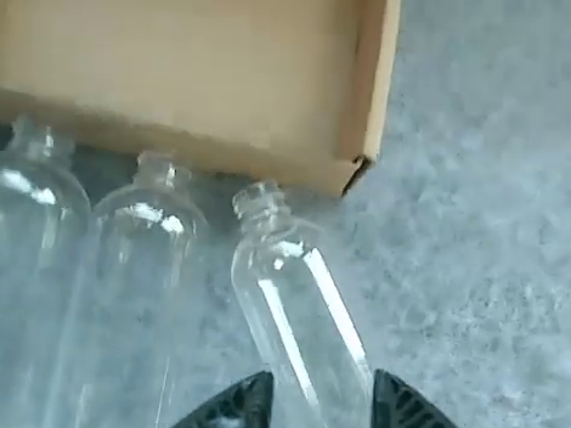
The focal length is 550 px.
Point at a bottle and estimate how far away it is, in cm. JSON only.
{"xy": [129, 320], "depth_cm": 20.4}
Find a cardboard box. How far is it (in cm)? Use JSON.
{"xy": [253, 85], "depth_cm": 22.6}
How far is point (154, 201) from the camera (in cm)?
21.2
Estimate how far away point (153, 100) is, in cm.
21.8
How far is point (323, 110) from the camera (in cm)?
23.0
